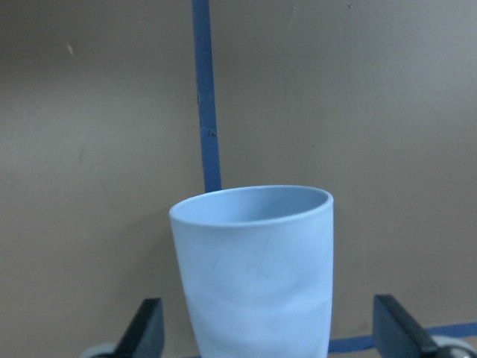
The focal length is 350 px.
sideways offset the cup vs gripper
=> In the left-right direction, the cup is displaced from the claw by 0.5 cm to the left.
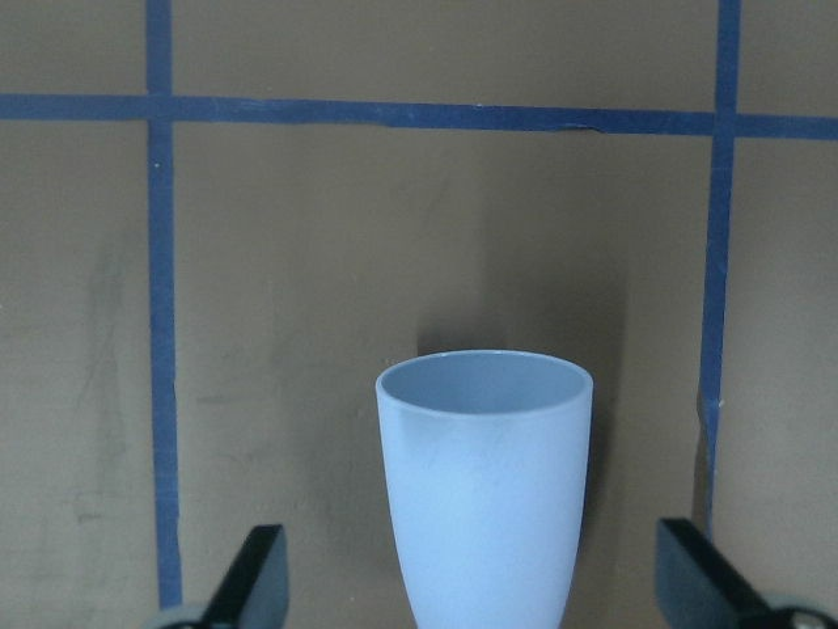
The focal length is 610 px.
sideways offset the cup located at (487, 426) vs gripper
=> In the left-right direction, the cup located at (487, 426) is displaced from the claw by 0.9 cm to the right.
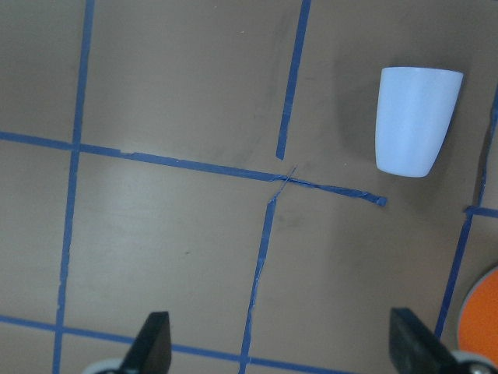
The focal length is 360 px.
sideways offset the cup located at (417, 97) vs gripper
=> In the left-right direction, the cup located at (417, 97) is displaced from the claw by 15.3 cm to the right.
